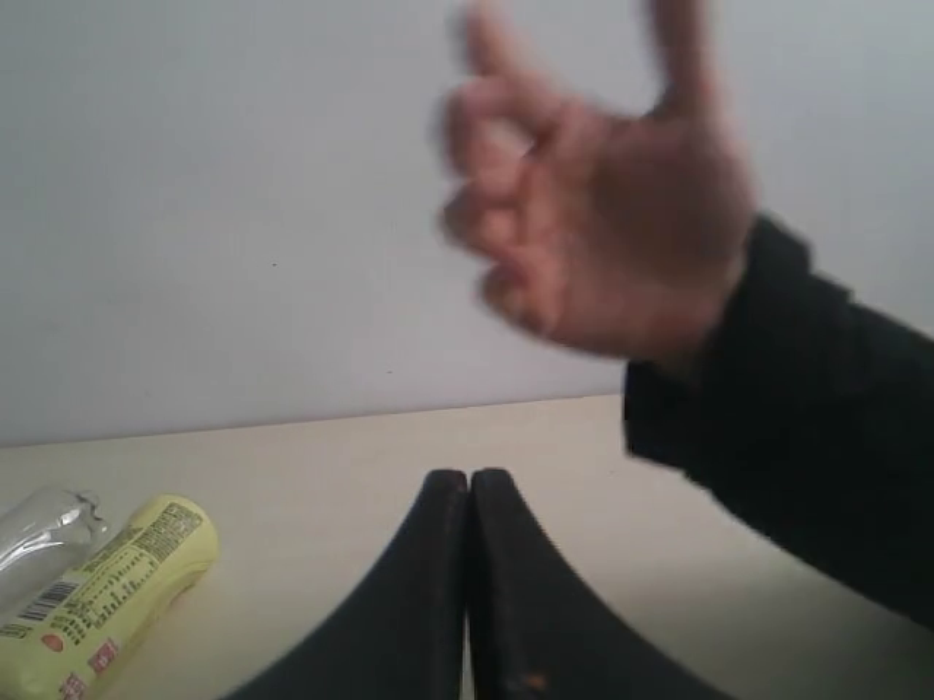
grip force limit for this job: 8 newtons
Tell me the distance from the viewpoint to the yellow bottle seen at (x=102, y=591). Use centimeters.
41.2
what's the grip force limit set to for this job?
the grip force limit is 8 newtons.
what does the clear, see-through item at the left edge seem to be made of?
clear plastic
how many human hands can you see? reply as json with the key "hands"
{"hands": 1}
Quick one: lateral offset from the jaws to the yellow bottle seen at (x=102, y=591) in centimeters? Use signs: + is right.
-20.4
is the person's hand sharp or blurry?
blurry, looks out of focus or moving
